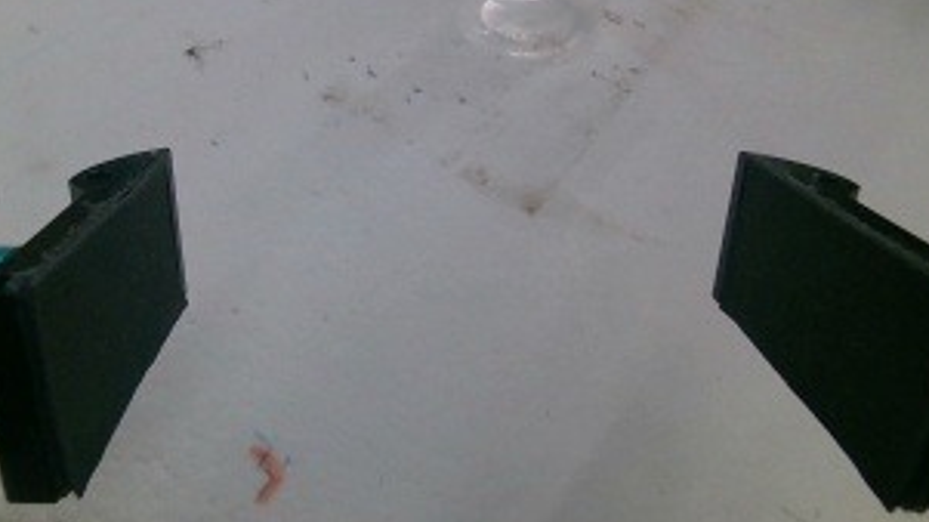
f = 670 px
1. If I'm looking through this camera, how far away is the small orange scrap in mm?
The small orange scrap lies at roughly 132 mm from the camera.
